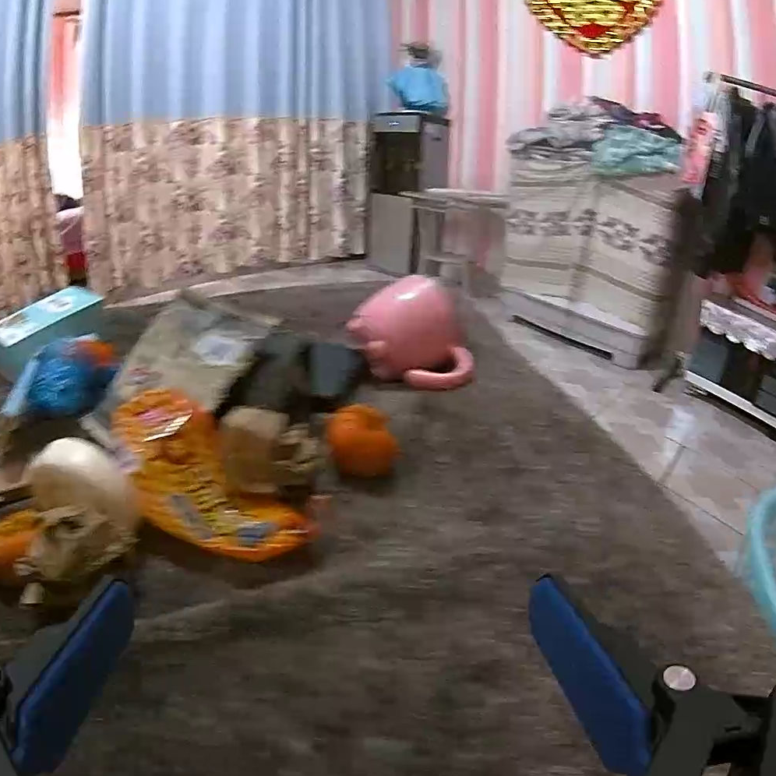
Query: Moving sideways at a steady speed, the orange snack wrapper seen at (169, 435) would exit the picture slowest by heading which way, left or right?
Result: right
Query: Pushing the orange snack wrapper from its right side in the image, would it travel toward the middle or the edge of the photo?
Result: the edge
